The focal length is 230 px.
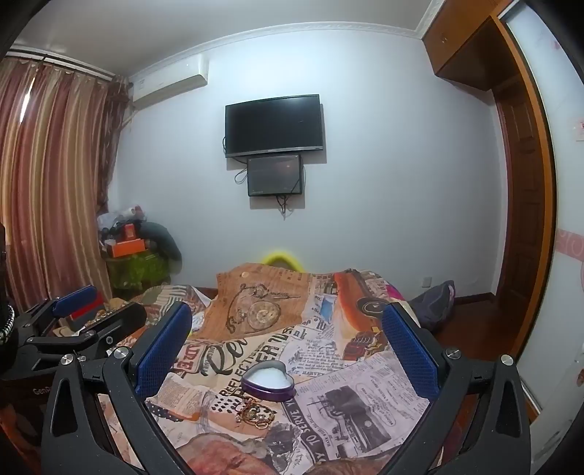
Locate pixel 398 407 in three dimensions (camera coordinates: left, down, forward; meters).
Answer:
(-0.202, 0.295, 0.281)

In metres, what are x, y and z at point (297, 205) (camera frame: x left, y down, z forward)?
(-0.095, -0.263, 1.638)

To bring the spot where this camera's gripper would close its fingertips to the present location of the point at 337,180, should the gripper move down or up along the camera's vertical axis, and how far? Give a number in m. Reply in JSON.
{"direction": "up", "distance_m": 0.477}

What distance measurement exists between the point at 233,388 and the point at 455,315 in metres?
1.866

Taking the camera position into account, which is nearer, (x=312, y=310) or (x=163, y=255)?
(x=312, y=310)

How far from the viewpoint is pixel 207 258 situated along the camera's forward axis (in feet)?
6.015

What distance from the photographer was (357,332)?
0.674 m

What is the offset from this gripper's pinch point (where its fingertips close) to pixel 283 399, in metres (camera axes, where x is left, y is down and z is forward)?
(0.003, 0.257, 0.214)

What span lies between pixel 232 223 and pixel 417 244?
1.475 m

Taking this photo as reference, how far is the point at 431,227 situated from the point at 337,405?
1.625 m

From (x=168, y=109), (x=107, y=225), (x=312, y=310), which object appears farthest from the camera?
(x=168, y=109)

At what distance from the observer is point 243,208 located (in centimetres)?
170.7

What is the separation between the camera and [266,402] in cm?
33.5

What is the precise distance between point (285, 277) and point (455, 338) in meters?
1.319

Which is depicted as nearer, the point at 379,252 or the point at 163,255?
the point at 379,252

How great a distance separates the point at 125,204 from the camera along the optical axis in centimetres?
187.6

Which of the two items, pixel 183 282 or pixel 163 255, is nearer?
pixel 163 255

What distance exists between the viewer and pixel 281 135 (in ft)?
4.877

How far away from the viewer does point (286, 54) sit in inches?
55.12

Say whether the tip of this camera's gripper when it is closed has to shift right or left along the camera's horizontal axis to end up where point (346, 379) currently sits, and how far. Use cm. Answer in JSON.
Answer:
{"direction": "right", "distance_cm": 12.8}

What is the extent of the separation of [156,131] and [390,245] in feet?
7.523

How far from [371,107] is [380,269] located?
4.104 ft

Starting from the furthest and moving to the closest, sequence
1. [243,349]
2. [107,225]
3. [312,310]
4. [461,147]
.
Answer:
1. [107,225]
2. [461,147]
3. [312,310]
4. [243,349]

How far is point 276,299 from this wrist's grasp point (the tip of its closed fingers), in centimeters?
75.3

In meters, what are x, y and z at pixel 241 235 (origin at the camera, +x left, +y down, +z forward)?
(0.336, -0.047, 1.749)

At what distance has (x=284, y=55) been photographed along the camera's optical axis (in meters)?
1.405

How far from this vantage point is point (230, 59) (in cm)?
147.1
